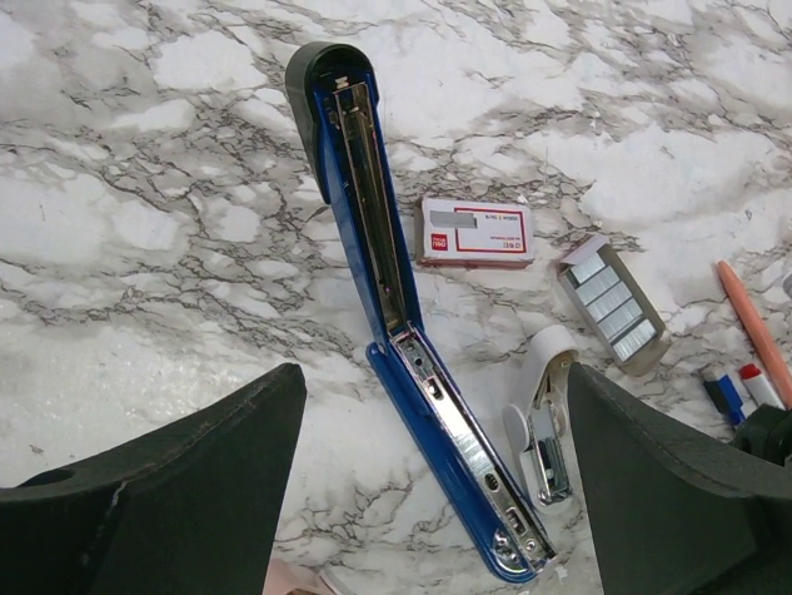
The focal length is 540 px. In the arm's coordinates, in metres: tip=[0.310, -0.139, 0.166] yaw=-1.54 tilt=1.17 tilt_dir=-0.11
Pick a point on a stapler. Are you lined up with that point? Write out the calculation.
Stapler: pixel (332, 84)
Spot straight below the gripper: (357, 417)
Error right in the image ≈ -0.032 m
Error up in the image ≈ 0.104 m
Image right, in the arm's axes = (cos(yaw), sin(yaw)) = (cos(-1.54), sin(-1.54)) = (0.031, -1.000)
Image up, in the arm's axes = (-sin(yaw), cos(yaw)) = (1.000, 0.031)
Move = error right × image right + error up × image up = -0.032 × (0.031, -1.000) + 0.104 × (1.000, 0.031) = (0.103, 0.035) m
Target = tip + move = (0.310, -0.139) + (0.103, 0.035) = (0.413, -0.104) m
Distance to move = √(0.103² + 0.035²) = 0.109 m
Lined up (within 0.02 m)? 0.109 ≥ 0.02, so no
